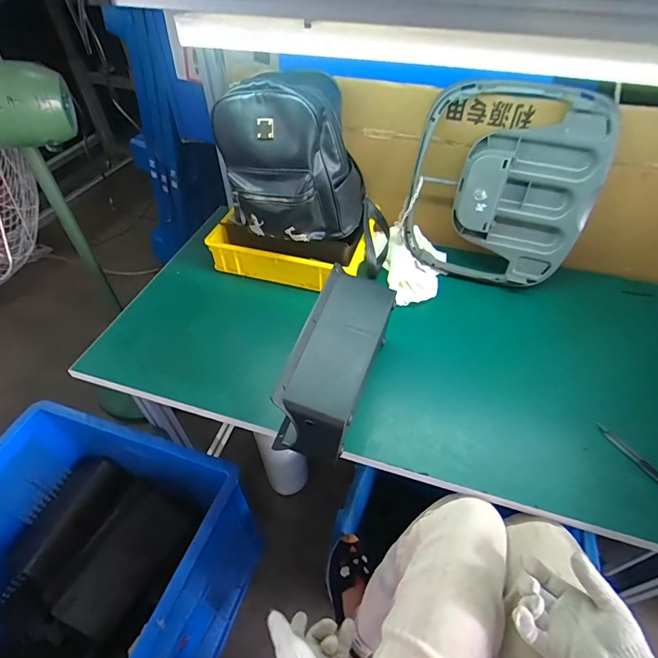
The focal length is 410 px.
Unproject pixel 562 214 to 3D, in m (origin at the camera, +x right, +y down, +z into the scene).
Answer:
(0.451, -0.220, 0.791)

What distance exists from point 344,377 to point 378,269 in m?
0.409

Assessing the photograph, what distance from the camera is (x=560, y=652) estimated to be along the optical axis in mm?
464

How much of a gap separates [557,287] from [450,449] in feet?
1.607

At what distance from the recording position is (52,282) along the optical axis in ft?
6.167

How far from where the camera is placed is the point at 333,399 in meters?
0.561

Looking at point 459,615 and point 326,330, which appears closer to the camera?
point 459,615

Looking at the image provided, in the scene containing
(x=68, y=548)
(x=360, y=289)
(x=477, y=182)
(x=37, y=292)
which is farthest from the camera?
(x=37, y=292)

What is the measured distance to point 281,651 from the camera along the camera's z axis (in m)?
0.528

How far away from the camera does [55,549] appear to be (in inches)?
38.95

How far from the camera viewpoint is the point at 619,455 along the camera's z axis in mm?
640

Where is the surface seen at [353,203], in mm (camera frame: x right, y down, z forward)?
(51, -262, 859)

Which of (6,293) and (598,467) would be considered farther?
(6,293)

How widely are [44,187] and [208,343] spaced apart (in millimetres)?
670

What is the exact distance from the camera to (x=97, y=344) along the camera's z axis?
829 millimetres

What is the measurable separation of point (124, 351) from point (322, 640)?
0.609 meters

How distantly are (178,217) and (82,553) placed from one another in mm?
1230

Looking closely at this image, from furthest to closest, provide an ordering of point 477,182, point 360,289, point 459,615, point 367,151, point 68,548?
point 68,548 → point 367,151 → point 477,182 → point 360,289 → point 459,615

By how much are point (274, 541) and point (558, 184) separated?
1173mm

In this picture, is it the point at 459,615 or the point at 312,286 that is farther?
the point at 312,286

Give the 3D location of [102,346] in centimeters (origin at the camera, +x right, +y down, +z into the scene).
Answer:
(-45.7, 3.6, 82.6)

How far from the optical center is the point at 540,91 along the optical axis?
2.374 feet

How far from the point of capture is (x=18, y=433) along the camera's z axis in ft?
3.162
